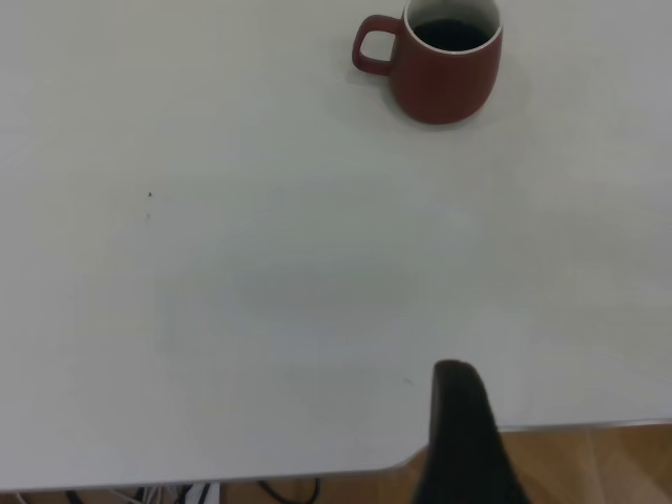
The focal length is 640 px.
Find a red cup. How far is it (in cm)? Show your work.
Position in the image: (439, 86)
Edge pixels: (353, 61), (499, 61)
Size in pixels = 499 - 353 = 146 px
Actual size ≈ 12.7 cm
Distance from the camera = focal length * actual size / size in pixels = 640 * 12.7 / 146 = 55.7 cm
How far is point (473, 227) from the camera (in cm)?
51.9
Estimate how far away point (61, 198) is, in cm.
53.5
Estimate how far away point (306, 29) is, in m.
0.608
